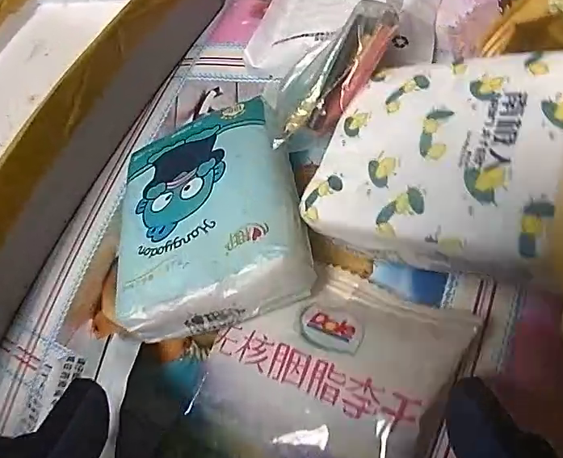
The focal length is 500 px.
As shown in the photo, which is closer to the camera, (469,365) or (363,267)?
(469,365)

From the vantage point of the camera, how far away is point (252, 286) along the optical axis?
0.129 meters

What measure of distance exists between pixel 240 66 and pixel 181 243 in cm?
9.8

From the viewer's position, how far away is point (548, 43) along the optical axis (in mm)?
107

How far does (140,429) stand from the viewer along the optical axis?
5.59 inches

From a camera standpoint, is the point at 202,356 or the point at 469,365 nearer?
the point at 469,365

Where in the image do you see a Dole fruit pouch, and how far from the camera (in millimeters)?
(322, 430), 121 millimeters

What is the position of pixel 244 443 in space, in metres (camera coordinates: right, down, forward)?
(-0.010, 0.058, 0.126)

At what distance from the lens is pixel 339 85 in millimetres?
145

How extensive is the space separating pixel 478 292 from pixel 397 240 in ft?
0.116

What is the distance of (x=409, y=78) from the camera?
5.08 inches

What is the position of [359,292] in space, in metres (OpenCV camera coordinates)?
(0.022, 0.018, 0.139)

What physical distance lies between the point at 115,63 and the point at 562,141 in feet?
0.549

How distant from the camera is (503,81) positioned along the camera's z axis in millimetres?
104

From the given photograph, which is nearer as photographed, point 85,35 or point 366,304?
point 366,304

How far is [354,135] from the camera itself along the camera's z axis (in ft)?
0.439

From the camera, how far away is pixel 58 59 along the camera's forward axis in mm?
262

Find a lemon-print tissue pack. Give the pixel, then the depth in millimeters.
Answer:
(451, 163), 105 millimeters

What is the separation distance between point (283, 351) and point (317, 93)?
7.6 centimetres

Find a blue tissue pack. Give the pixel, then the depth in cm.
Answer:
(202, 236), 13.7 cm
